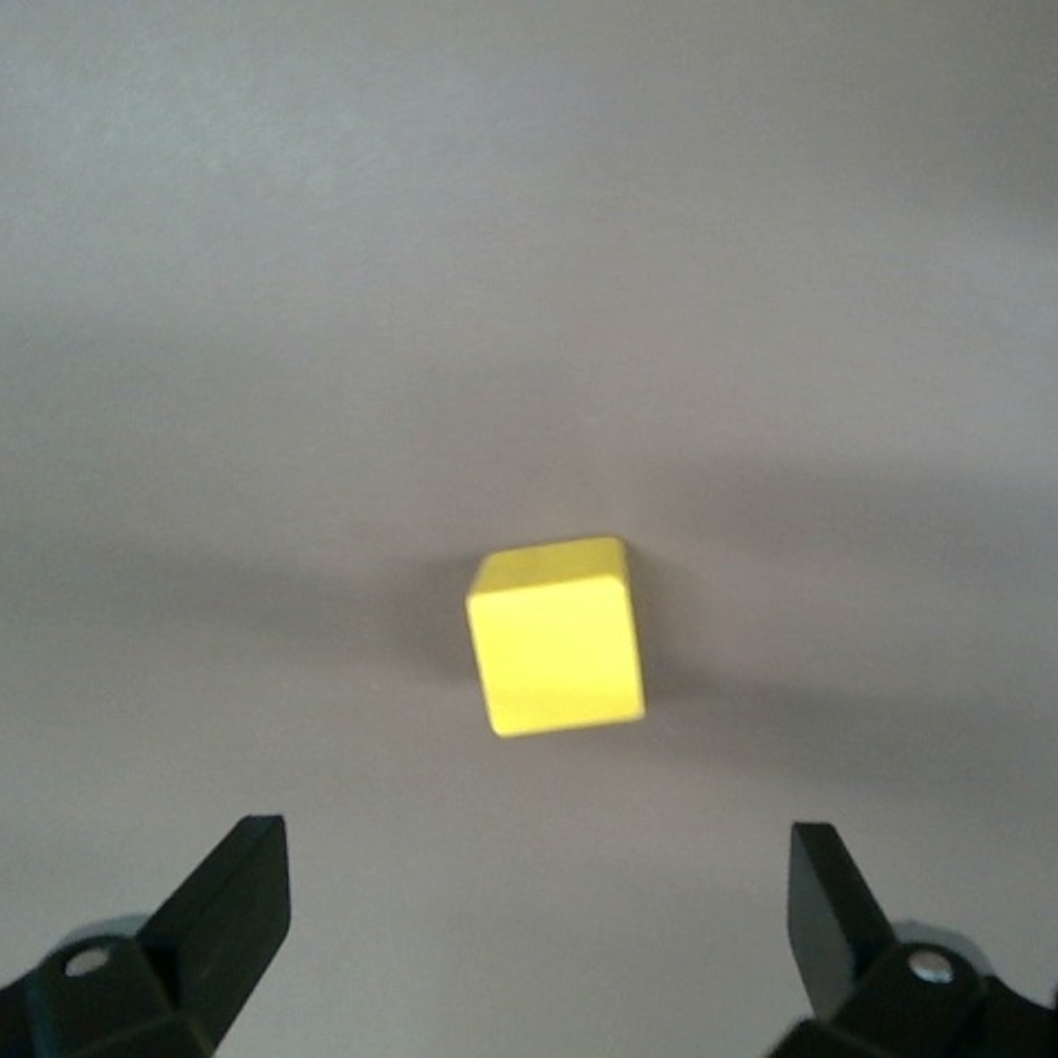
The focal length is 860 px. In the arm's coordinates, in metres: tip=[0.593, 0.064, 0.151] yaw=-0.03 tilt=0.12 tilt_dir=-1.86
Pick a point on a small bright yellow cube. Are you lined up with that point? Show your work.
Small bright yellow cube: at (549, 605)
Going straight down, the gripper lands at: (575, 643)
Offset right in the picture ≈ -0.008 m
Offset up in the picture ≈ 0.013 m
Picture right, in the arm's axes = (cos(yaw), sin(yaw)) = (cos(-0.03), sin(-0.03)) = (1.000, -0.030)
Picture up, in the arm's axes = (-sin(yaw), cos(yaw)) = (0.030, 1.000)
Move = offset right × picture right + offset up × picture up = -0.008 × (1.000, -0.030) + 0.013 × (0.030, 1.000) = (-0.008, 0.013) m
Target = tip + move = (0.593, 0.064) + (-0.008, 0.013) = (0.585, 0.077) m
Length of the move = √((-0.008)² + 0.013²) = 0.015 m
Lined up (within 0.02 m)? 0.015 < 0.02, so yes
